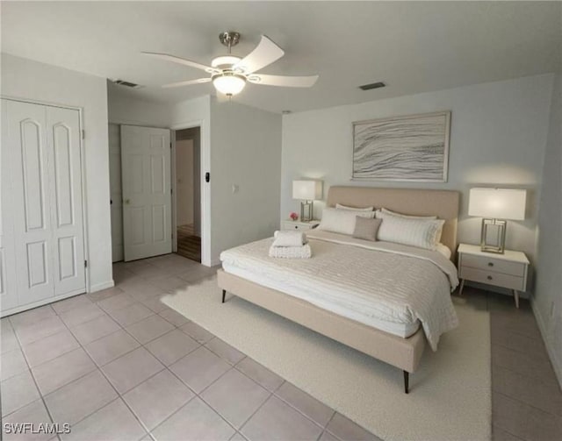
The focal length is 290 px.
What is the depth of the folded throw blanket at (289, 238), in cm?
302.1
